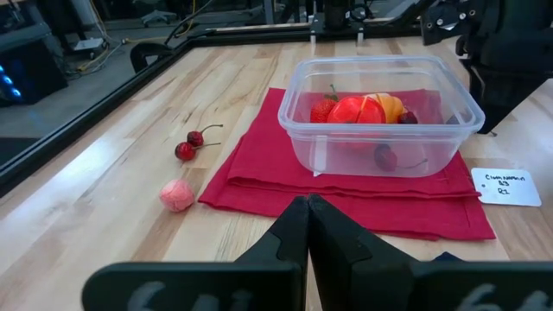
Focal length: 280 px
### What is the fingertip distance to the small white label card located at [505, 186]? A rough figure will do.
250 millimetres.

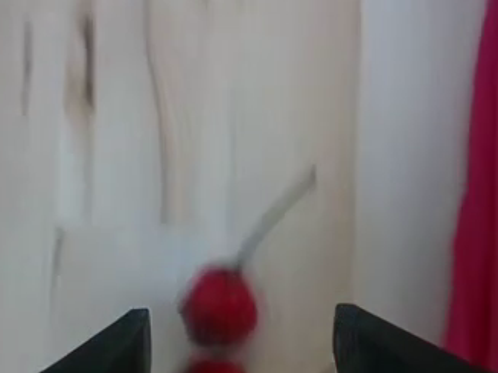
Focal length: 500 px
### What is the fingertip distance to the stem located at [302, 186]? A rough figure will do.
47 millimetres.

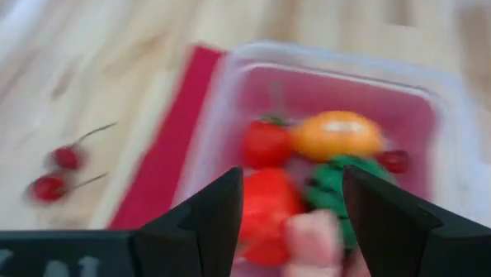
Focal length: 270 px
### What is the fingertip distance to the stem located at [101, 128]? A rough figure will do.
209 millimetres.

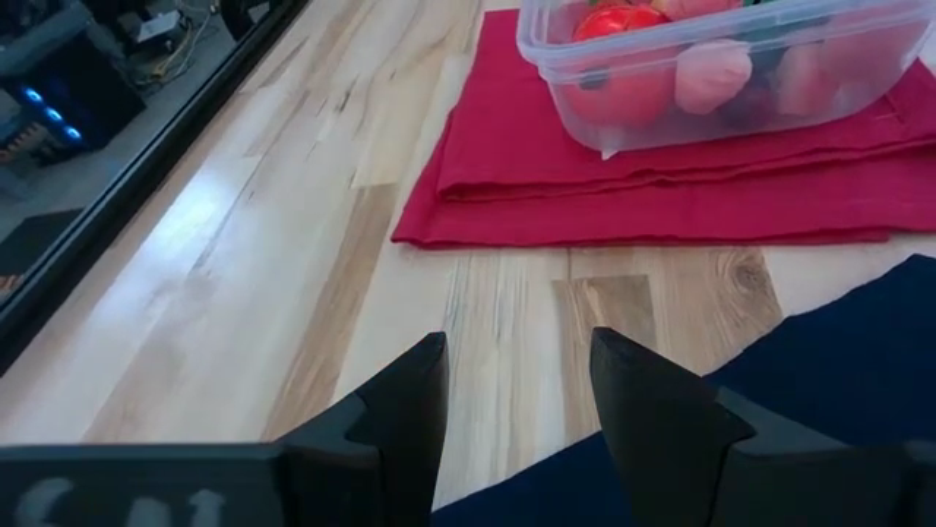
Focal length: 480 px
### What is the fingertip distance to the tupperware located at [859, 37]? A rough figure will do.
183 millimetres.

